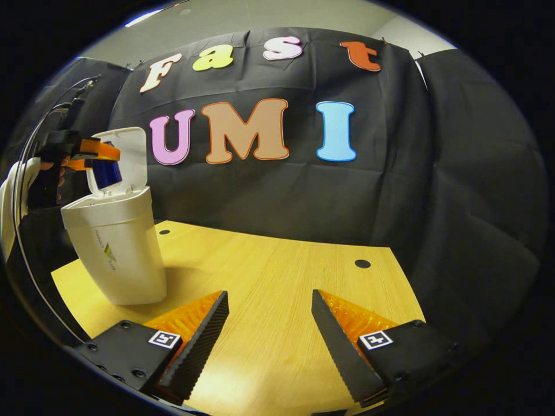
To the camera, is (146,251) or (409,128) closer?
(146,251)

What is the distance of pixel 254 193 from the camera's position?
80.1cm

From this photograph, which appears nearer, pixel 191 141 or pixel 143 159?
pixel 143 159

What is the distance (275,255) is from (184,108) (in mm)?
869

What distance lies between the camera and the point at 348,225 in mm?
740

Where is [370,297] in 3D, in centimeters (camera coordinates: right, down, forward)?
(22.5, 23.2, 36.7)

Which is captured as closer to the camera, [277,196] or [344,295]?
[344,295]

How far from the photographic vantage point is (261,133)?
737 millimetres

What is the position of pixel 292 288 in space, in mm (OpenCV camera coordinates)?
(39, 217, 424)

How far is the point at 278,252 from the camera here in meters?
0.616

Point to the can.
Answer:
(106, 172)

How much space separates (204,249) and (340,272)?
0.457m

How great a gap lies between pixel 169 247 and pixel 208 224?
0.279 meters

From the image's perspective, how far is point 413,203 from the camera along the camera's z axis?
662mm

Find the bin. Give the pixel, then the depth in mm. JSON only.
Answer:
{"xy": [114, 248], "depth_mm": 247}

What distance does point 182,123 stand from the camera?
763mm

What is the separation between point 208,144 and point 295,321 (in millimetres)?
829

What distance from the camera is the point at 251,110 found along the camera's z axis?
2.362 feet

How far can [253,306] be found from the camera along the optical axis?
13.99 inches

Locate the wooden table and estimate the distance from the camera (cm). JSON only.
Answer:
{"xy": [274, 272], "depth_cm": 49.4}
